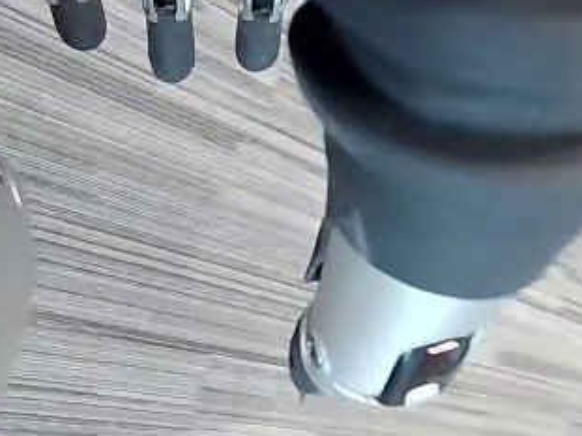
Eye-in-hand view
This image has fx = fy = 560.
Q1. How far off is the surface at (569, 274) from whoever took this picture?
A1. Around 111.2 cm

Q2. Checking: how far is the surface at (459, 189) from my camera right now?
A2. Around 8.4 cm

Q3. Range to the surface at (517, 236)?
A3. Around 9.6 cm

Q4. Let me know the depth of the surface at (85, 197).
A4. Around 50.4 cm

Q5. What's the distance to the surface at (384, 247) from the camera position?
A5. Around 10.6 cm

